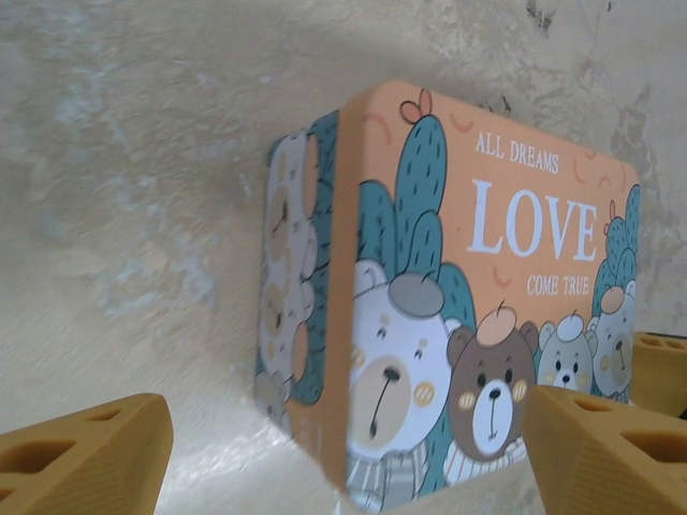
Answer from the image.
<question>The box @ 449,267 — how wide is it in reality?</question>
<answer>Roughly 0.128 m.</answer>
<question>Need depth of the box @ 449,267 from the camera.</question>
<answer>Roughly 0.138 m.</answer>
